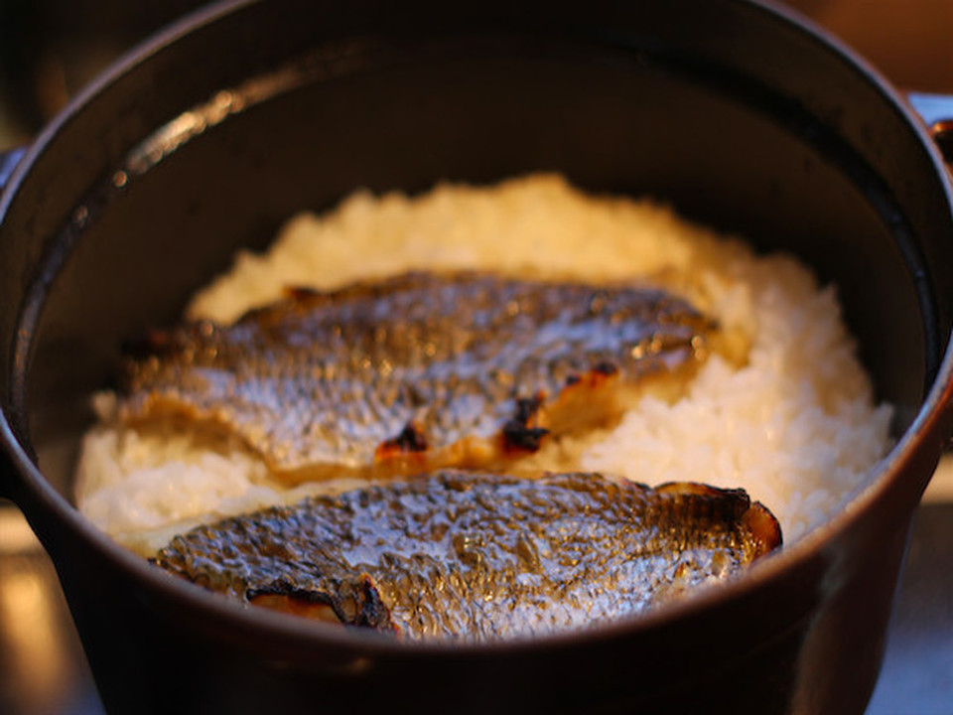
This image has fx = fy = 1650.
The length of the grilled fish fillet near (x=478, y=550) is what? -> about 4.9 in
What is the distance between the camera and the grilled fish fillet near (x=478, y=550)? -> about 13.2 in
